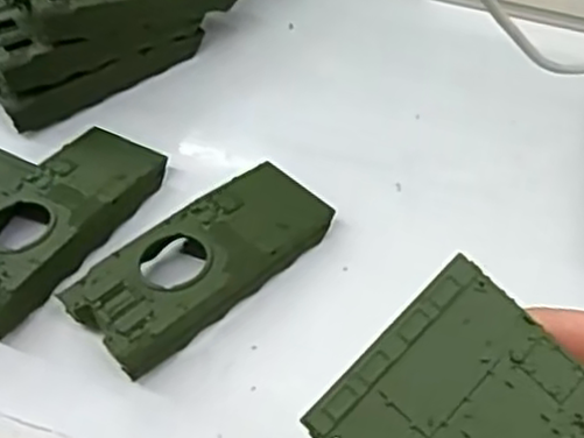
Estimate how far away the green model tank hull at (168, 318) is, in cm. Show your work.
Opposite edges: (102, 341), (303, 186)
Physical size ≈ 10.3 cm
Size in pixels = √((303 - 102)² + (341 - 186)²) = 254 px
Focal length ≈ 830 px
Depth = focal length × physical size / size in pixels = 830 × 10.3 / 254 = 33.7 cm
